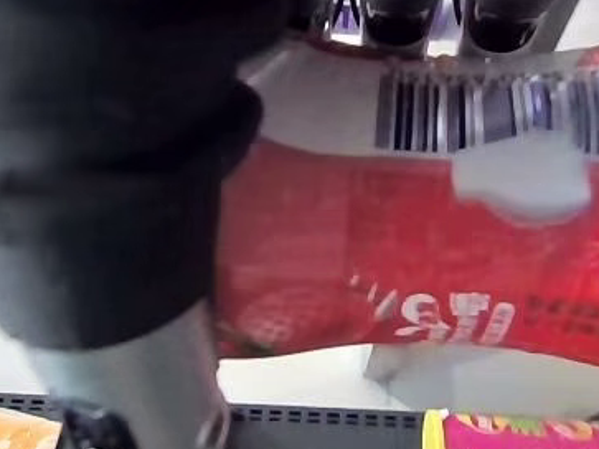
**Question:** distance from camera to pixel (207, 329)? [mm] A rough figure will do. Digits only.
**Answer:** 75

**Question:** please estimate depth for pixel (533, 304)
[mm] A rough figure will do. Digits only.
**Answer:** 85

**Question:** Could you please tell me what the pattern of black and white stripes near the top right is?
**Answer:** It is a barcode.

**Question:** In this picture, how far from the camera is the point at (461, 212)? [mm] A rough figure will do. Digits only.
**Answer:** 82

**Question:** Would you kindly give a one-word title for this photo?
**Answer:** Packaging

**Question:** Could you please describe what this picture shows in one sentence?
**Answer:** A close-up view shows a blurry dark and silver gripper part beside a red-labelled item with a barcode, with a dark slotted strip and some colourful packaging along the bottom.

